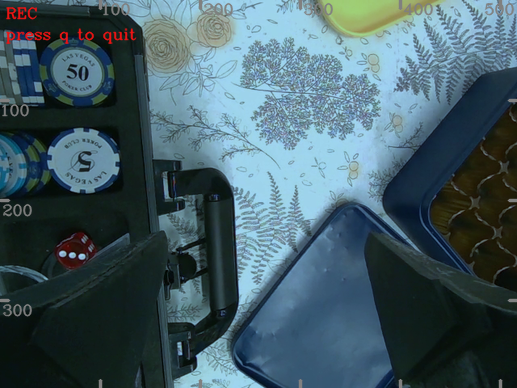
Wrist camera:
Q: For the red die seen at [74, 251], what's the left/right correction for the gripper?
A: Left: 120 millimeters.
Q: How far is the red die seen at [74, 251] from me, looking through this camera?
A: Roughly 212 millimeters.
